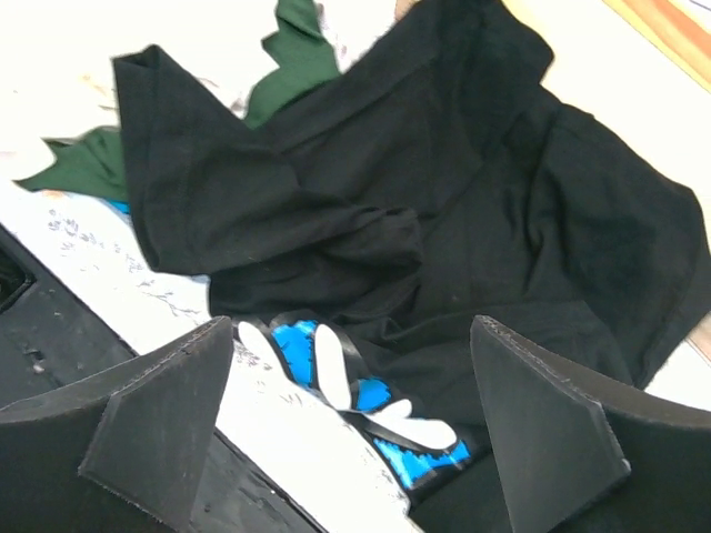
Q1. The spot at pixel column 166, row 143 or the spot at pixel column 581, row 224, farther from camera?
A1. The spot at pixel column 581, row 224

Q2. Could you estimate how far the spot at pixel column 307, row 473 is from the camera?
A2. 0.362 metres

Q3. Does the gap between the lens and the spot at pixel column 471, row 489 exceed 0.2 metres?
A3. Yes

Q4. Find the distance between the spot at pixel column 307, row 473 and the spot at pixel column 643, row 503.
A4. 0.339 metres

Q5. I'd like the distance from the camera to the spot at pixel column 278, row 123.
A5. 0.309 metres

Q6. How distant is the spot at pixel column 471, row 489 from the spot at pixel column 581, row 224?
A6. 0.242 metres

Q7. In terms of distance to the camera, which is greater: the spot at pixel column 643, row 503 or the spot at pixel column 228, row 43?
A7. The spot at pixel column 228, row 43

